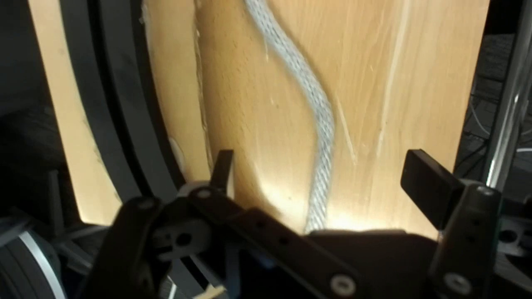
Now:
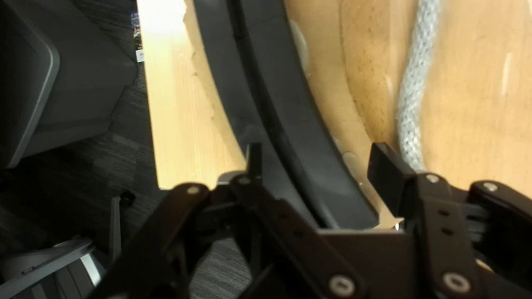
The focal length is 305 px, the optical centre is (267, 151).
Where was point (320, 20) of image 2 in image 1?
[192, 139]
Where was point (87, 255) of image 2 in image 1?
[26, 233]
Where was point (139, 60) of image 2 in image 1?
hidden
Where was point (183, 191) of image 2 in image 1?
on the gripper
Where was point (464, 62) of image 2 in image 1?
[305, 159]
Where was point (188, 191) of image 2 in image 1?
on the gripper
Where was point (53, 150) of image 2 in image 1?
out of view
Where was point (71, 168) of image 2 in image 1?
out of view
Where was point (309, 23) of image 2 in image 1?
[185, 140]
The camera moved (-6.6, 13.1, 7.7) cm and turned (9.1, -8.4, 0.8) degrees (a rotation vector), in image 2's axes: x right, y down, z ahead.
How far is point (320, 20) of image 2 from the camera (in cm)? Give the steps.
Match in image 1: (192, 139)
Lens distortion: small
Without the rotation = (192, 139) rotated by (-9.1, 8.4, -0.8) degrees = (238, 188)
Disparity in y = 188 - 20 = 168 px
Pixels from centre = 188 - 151 = 37 px
Depth = (focal length * move down - pixels from centre * move ahead) / disparity = (305 * 13.1 - 37 * 7.7) / 168 = (3995.5 - 284.9) / 168 = 3710.6 / 168 = 22.1 cm
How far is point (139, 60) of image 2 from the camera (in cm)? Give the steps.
Match in image 1: hidden, so can't triangulate
Depth by eye ~ 137.1 cm
